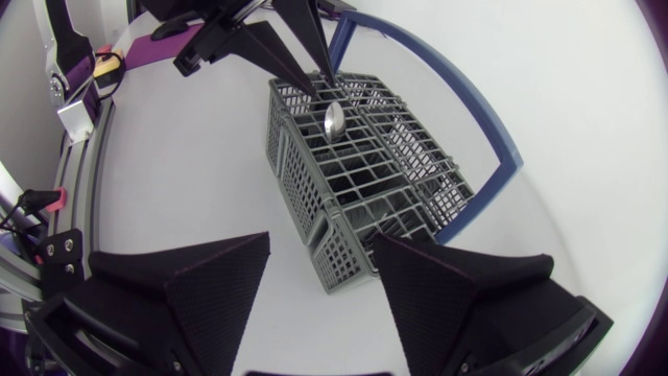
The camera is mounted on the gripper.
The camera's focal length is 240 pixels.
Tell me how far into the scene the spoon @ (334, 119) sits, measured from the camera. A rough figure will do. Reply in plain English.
In camera coordinates, the spoon @ (334, 119) has a depth of 19 cm.
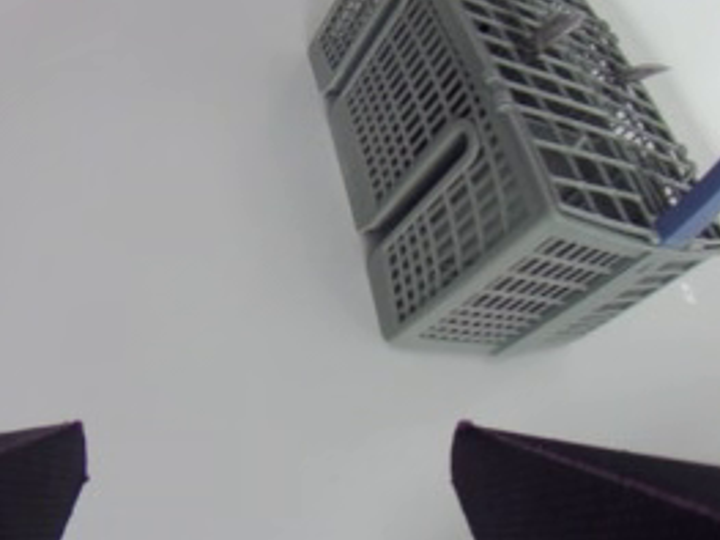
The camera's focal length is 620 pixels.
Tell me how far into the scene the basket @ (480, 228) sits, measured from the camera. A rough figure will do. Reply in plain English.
In camera coordinates, the basket @ (480, 228) has a depth of 24 cm.
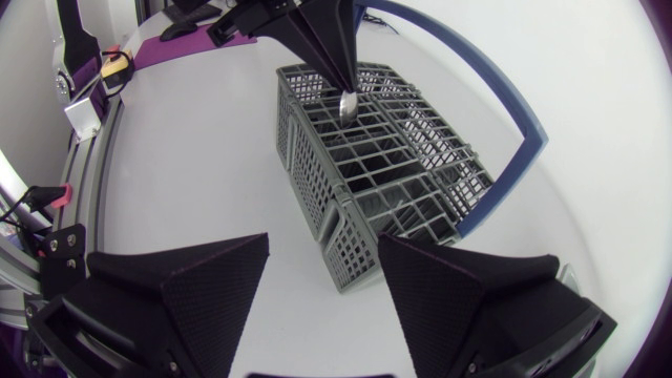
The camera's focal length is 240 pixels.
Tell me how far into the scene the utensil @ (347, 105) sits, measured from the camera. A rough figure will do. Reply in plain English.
In camera coordinates, the utensil @ (347, 105) has a depth of 18 cm.
